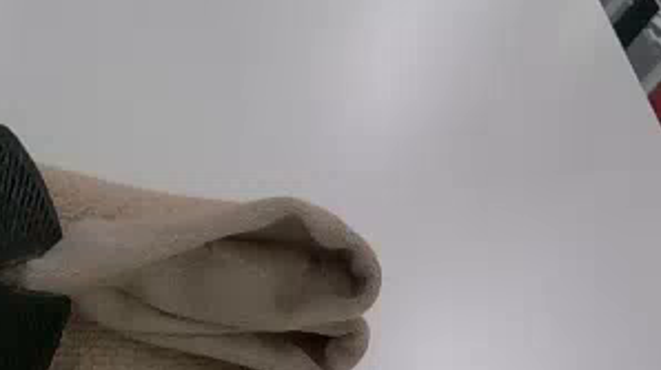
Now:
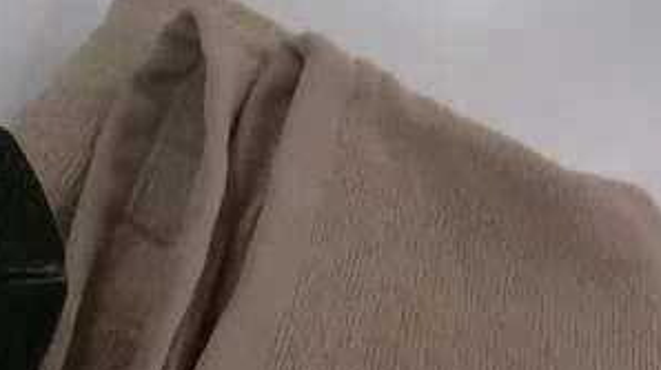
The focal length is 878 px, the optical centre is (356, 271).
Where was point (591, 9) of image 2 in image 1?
[469, 268]
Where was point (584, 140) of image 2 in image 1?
out of view
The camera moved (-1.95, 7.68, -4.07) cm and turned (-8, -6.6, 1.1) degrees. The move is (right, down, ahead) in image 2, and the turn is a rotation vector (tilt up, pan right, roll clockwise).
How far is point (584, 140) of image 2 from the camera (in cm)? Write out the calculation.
Same point in image 1: out of view, so can't triangulate
Estimated depth ~ 39.5 cm
